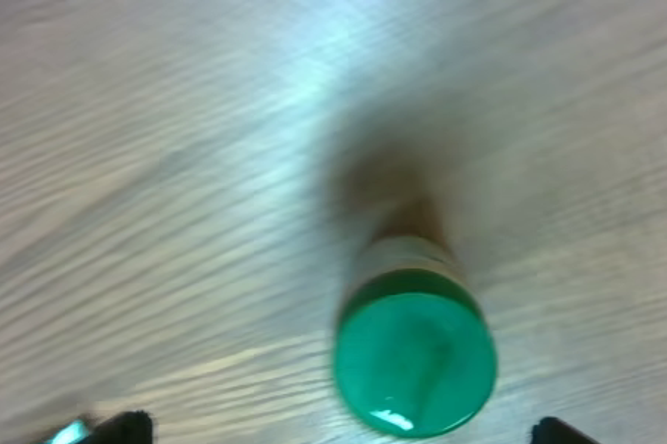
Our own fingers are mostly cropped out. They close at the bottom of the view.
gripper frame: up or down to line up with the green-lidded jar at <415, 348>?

Down

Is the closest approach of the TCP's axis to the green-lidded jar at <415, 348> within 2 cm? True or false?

False

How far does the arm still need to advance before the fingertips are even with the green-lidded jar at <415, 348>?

79 mm

